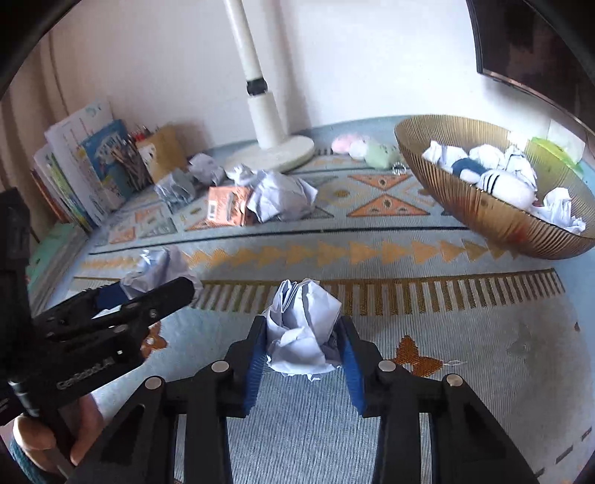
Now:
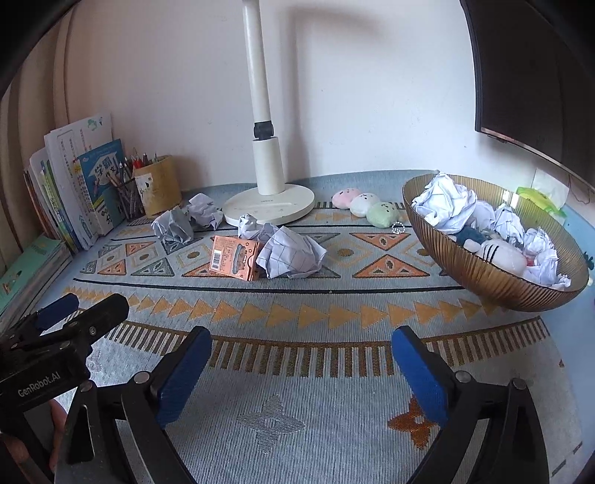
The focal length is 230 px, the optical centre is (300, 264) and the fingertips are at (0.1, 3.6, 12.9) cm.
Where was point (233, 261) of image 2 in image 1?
[227, 209]
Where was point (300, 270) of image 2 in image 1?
[290, 211]
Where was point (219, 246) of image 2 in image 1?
[213, 196]
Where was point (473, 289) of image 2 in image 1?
[477, 228]
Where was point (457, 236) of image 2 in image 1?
[453, 168]
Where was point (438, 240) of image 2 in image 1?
[431, 172]
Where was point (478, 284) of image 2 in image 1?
[480, 221]
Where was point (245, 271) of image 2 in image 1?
[238, 217]
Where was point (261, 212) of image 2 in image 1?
[258, 162]
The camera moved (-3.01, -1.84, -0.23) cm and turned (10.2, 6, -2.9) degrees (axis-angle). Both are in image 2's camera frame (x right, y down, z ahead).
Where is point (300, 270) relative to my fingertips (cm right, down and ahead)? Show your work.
In image 1: (290, 211)
Lens distortion: small
Corrected for the turn = (290, 211) rotated by (-10.2, -6, 2.9) degrees = (268, 252)
Disparity in x = 268 − 300 = -32 px
Pixels from centre = 268 − 300 = -32 px
Depth = (focal length × move right − pixels from centre × move ahead) / disparity = (230 × (-3.01) − (-32) × (-0.23)) / (-32) = (-692.3 − 7.36) / (-32) = -699.66 / (-32) = 21.9 cm
Right of the camera = (x − centre x) × depth / focal length = (300 − 300) × 21.9 / 230 = 0.0 cm
Down from the camera = (y − centre y) × depth / focal length = (270 − 264) × 21.9 / 230 = 0.6 cm
Offset = (right, down, depth) − fingertips = (0.0, 0.6, 21.9) − (0.1, 3.6, 12.9) = (-0.1, -3.0, 9.0) cm
Between the fingers? no
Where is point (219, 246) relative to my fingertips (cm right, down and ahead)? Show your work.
In image 1: (213, 196)
Lens distortion: too large to triangulate
Depth ≈ 23.3 cm
Right of the camera ≈ -8.6 cm
Down from the camera ≈ -1.9 cm
Offset = (right, down, depth) − fingertips = (-8.6, -1.9, 23.3) − (0.1, 3.6, 12.9) = (-8.7, -5.5, 10.4) cm
Between the fingers? no
